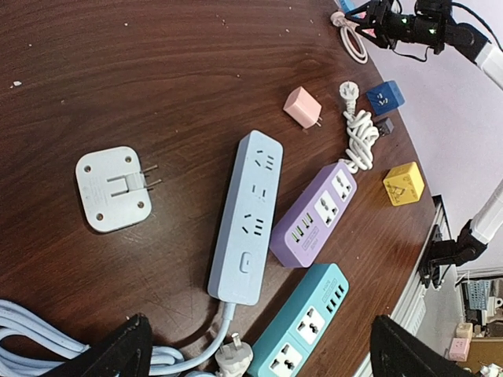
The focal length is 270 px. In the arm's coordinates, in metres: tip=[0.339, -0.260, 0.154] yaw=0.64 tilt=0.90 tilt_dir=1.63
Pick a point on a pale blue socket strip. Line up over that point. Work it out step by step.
Pale blue socket strip: pixel (245, 228)
Going straight down, the gripper lands at: (164, 296)
Offset right in the image ≈ 0.065 m
Offset up in the image ≈ 0.064 m
Image right, in the arm's axes = (cos(yaw), sin(yaw)) = (cos(0.64), sin(0.64)) = (0.802, 0.597)
Image up, in the arm's axes = (-sin(yaw), cos(yaw)) = (-0.597, 0.802)
Move = offset right * image right + offset up * image up = 0.065 * (0.802, 0.597) + 0.064 * (-0.597, 0.802) = (0.014, 0.090) m
New position = tip + move = (0.339, -0.260) + (0.014, 0.090) = (0.353, -0.170) m
Distance to move = sqrt(0.014^2 + 0.090^2) = 0.091 m
Lined up to begin with (within 0.02 m)? 0.091 >= 0.02, so no
